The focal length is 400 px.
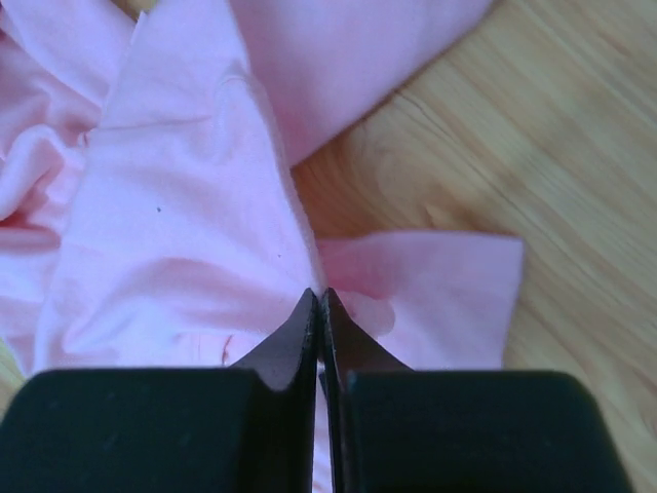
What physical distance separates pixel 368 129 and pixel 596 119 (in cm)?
8.2

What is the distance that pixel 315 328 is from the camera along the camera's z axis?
0.11 m

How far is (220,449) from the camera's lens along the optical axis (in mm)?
30

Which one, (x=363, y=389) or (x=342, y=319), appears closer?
(x=363, y=389)

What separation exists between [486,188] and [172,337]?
152 mm

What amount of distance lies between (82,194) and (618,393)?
25.3cm

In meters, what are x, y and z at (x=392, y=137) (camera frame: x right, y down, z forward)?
(0.028, -0.043, 0.160)

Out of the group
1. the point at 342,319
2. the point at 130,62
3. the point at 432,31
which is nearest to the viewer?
the point at 342,319

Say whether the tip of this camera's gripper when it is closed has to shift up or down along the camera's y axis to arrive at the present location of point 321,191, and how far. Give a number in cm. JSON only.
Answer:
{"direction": "up", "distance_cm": 4.4}

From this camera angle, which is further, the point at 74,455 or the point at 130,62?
the point at 130,62

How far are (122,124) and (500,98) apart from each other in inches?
6.15

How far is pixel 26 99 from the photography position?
0.20 meters

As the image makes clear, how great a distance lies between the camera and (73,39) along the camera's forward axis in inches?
6.83

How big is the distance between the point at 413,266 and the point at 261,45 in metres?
0.11

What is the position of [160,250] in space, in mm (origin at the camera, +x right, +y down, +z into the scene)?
(-73, 2, 177)

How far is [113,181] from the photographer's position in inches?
6.93

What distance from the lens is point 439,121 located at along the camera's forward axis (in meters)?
0.15

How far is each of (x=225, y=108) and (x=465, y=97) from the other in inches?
3.55

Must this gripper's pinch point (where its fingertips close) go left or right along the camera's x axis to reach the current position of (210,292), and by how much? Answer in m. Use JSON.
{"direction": "left", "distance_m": 0.048}

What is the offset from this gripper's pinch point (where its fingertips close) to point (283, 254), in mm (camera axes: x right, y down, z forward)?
(-14, -17, 6)

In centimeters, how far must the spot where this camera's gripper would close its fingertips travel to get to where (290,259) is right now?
2.0

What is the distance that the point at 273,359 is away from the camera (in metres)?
0.08

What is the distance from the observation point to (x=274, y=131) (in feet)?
0.47

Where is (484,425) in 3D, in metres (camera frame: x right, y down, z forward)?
(0.013, 0.014, 0.031)

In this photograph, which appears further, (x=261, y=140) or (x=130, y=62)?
(x=130, y=62)

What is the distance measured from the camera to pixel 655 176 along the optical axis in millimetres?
139

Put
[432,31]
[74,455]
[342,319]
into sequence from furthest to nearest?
[432,31] → [342,319] → [74,455]
